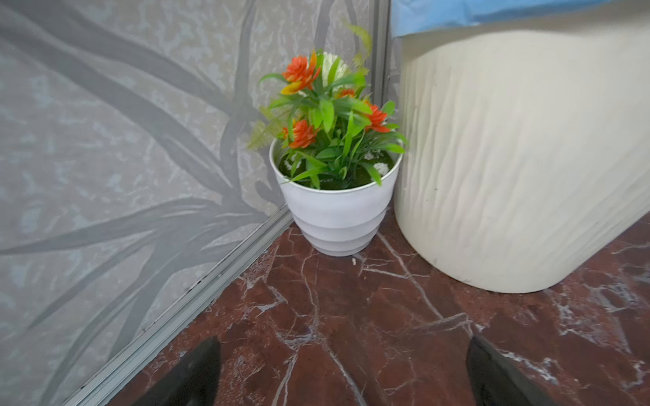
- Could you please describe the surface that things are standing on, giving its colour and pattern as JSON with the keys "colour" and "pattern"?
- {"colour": "reddish brown", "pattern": "marble-like with pale veins"}
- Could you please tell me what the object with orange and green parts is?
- It is a flowering plant in a white pot.
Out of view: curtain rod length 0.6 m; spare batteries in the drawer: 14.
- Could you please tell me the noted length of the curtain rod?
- The curtain rod's noted length is 0.6 m.
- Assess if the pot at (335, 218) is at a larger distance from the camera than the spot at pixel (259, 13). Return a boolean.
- false
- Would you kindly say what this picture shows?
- A white pot of orange flowers and green leaves stands beside a large cream container with blue material over its rim, next to a grey patterned panel.
